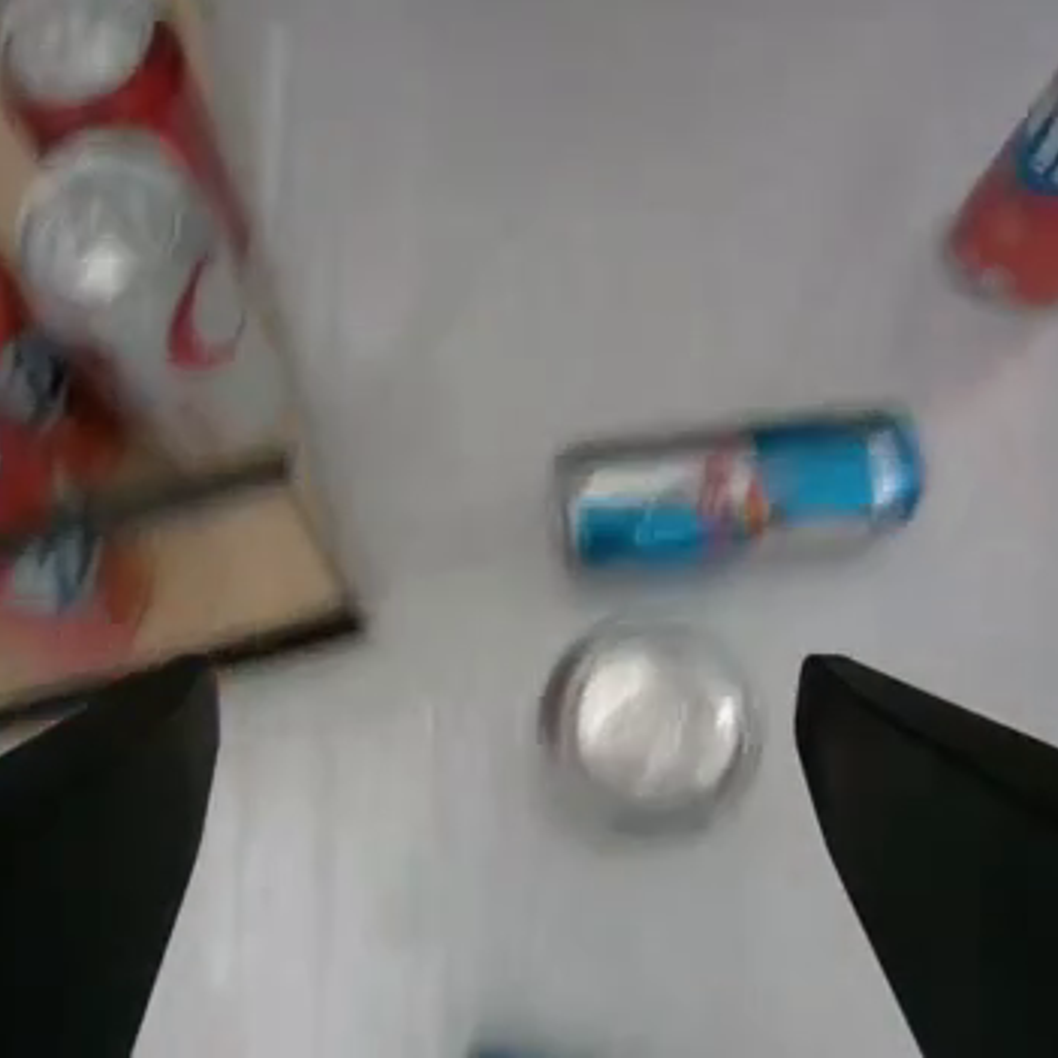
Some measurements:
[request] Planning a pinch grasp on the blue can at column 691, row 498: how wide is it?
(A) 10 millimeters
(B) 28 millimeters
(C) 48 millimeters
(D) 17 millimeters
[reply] C
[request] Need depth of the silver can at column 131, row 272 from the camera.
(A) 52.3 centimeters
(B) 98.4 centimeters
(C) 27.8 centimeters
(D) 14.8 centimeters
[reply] C
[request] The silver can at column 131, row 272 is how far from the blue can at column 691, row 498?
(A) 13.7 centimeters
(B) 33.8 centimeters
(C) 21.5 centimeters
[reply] C
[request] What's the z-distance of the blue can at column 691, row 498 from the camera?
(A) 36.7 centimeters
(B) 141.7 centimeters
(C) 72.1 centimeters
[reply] A
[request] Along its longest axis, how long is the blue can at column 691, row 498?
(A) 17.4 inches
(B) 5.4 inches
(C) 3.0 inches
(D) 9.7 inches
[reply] B
